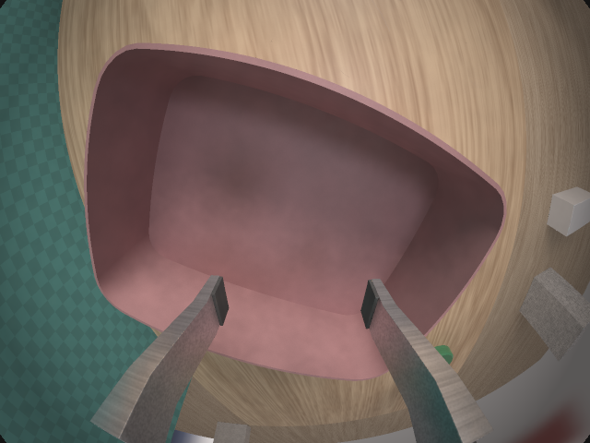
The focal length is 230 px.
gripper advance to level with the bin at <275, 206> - 10 cm
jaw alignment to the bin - 2 cm left, then 2 cm up
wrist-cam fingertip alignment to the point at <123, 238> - 15 cm left, then 0 cm up
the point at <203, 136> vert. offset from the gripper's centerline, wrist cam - 8 cm up
